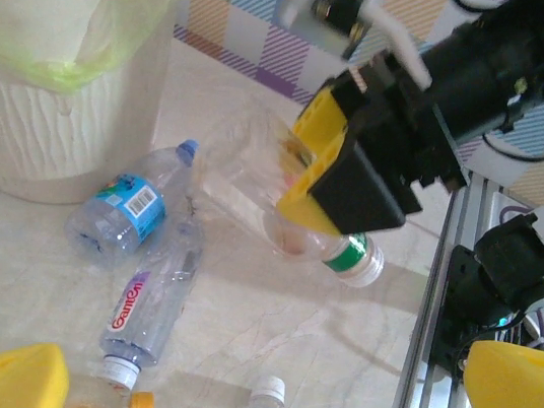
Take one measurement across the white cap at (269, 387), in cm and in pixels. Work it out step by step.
True size ≈ 2.8 cm
Endpoints: (254, 385), (284, 390)
Size in the image = sqrt((284 - 254)^2 + (390 - 385)^2) = 30 px
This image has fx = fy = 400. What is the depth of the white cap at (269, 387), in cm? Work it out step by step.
Depth = focal length * true size / size in the image = 400 * 2.8 / 30 = 37.3 cm
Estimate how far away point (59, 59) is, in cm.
30.8
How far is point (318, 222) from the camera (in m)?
0.227
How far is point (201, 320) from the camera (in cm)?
41.4
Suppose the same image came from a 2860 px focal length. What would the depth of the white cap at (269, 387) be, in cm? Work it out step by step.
Depth = focal length * true size / size in the image = 2860 * 2.8 / 30 = 266.9 cm
